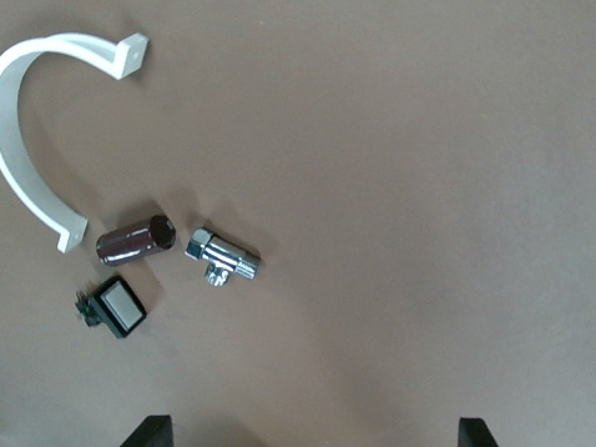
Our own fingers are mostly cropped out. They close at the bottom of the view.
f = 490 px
> The white curved clip at pixel [119, 61] — left of the gripper or not?
(A) Yes
(B) No
(A)
> What depth would a depth sensor at the camera report for the white curved clip at pixel [119, 61]?
(A) 53.3 cm
(B) 31.9 cm
(B)
